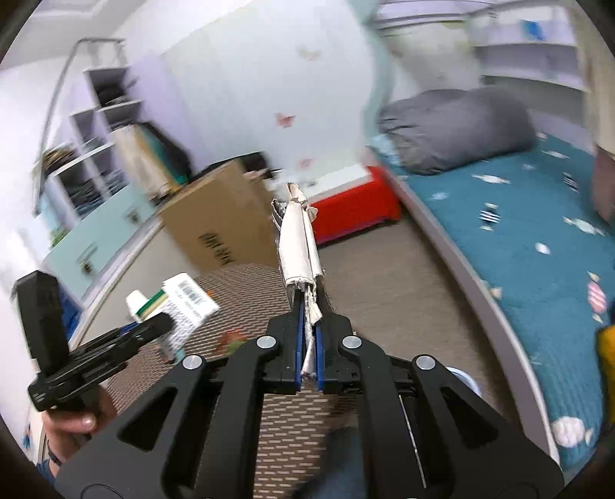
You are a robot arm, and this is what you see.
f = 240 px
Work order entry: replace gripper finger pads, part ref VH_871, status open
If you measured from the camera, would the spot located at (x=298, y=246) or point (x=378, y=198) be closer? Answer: The spot located at (x=298, y=246).
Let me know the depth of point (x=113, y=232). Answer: 0.869 metres.
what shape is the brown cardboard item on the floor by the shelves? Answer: Boxy, rectangular
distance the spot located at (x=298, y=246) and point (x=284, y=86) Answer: 1.601 metres.
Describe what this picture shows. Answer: A tilted view of a bedroom with a blue-covered bed on the right, open shelves and a cardboard box on the left, and a black gripper in front holding a crumpled whitish strip of material, with a hand and another black device at the left edge.
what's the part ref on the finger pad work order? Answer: VH_871
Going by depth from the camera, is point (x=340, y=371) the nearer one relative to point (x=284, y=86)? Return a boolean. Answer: True
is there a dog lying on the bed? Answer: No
